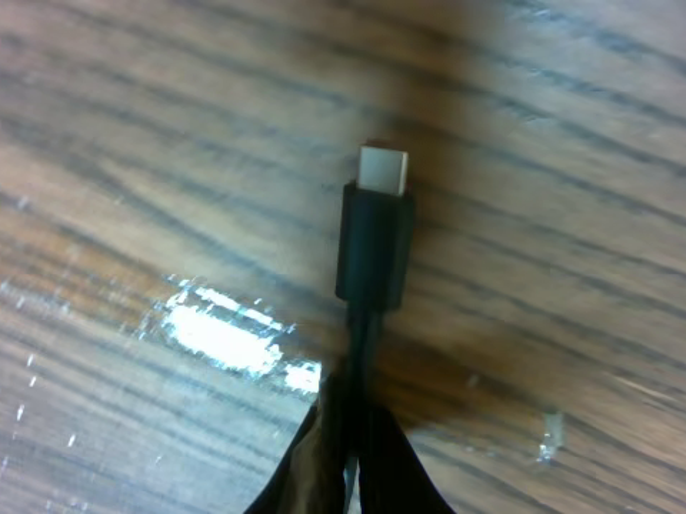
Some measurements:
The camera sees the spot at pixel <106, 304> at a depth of 9.6 centimetres.
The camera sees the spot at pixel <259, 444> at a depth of 10.4 centimetres.
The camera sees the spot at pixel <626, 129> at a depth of 7.3 centimetres.
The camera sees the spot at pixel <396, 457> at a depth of 6.8 centimetres.
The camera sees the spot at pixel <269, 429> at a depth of 10.2 centimetres.
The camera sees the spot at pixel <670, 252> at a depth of 7.9 centimetres.
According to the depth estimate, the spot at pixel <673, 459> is 9.4 centimetres from the camera.
